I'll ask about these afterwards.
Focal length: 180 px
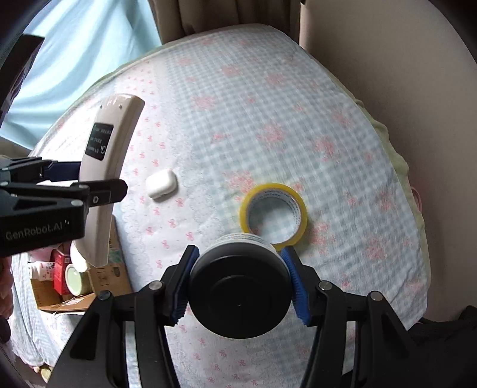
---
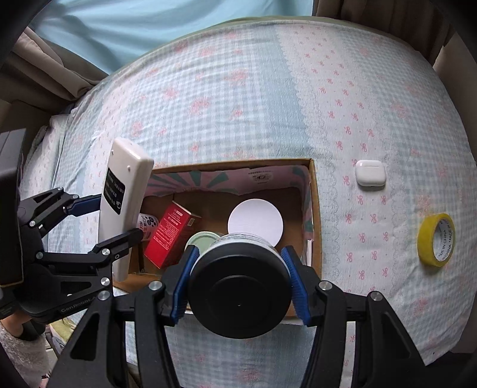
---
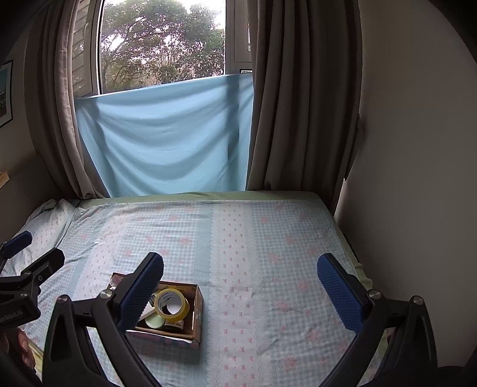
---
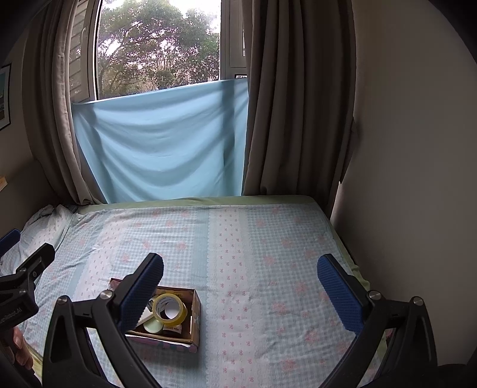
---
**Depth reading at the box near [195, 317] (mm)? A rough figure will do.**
435 millimeters

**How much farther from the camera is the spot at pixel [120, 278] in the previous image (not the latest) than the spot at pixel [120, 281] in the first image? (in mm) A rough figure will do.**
248 millimeters

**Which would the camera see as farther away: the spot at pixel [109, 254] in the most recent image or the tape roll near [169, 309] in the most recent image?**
the spot at pixel [109, 254] in the most recent image

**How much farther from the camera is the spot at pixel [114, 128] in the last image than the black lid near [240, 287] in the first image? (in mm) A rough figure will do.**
828 millimeters

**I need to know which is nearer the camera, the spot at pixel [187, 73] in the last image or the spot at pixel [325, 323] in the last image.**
the spot at pixel [325, 323] in the last image

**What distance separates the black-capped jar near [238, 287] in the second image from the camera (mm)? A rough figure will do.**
73 millimeters

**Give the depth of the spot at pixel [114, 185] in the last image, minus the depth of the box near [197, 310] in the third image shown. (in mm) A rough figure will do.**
699 millimeters

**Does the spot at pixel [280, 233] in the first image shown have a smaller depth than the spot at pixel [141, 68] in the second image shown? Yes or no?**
yes

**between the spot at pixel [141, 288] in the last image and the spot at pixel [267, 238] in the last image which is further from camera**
the spot at pixel [267, 238] in the last image

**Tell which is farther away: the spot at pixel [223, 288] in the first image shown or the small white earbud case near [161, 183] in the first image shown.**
the small white earbud case near [161, 183] in the first image shown

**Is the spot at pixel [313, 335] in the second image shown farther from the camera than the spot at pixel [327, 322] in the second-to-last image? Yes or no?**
no

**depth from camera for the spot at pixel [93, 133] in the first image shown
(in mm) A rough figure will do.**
95 millimeters

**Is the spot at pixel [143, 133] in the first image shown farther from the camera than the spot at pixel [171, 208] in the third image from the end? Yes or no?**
yes

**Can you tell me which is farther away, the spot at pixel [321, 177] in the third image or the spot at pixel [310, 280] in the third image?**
the spot at pixel [321, 177] in the third image

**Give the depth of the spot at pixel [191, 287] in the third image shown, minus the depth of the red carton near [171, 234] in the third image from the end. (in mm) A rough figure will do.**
227 millimeters

